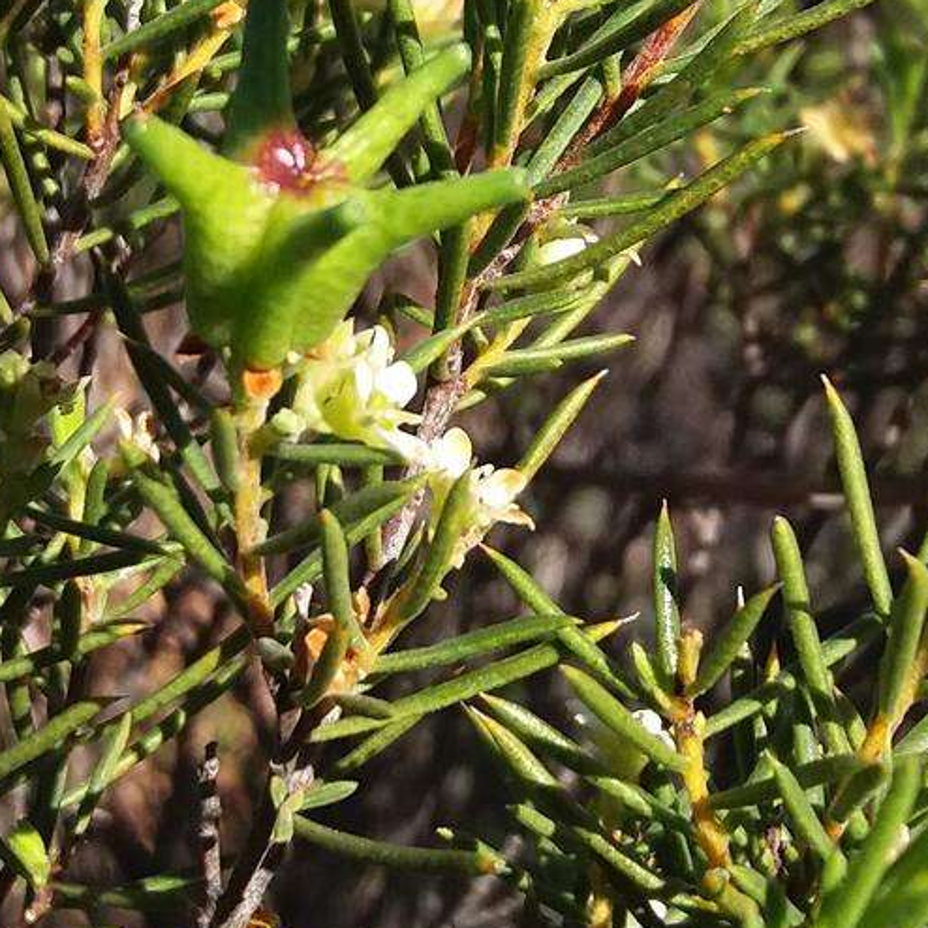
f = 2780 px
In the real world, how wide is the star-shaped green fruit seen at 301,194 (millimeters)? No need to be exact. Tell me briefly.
The star-shaped green fruit seen at 301,194 measures 19 millimetres across.
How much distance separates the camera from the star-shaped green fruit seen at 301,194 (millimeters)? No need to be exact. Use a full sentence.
The photo places the star-shaped green fruit seen at 301,194 at a depth of 152 millimetres.
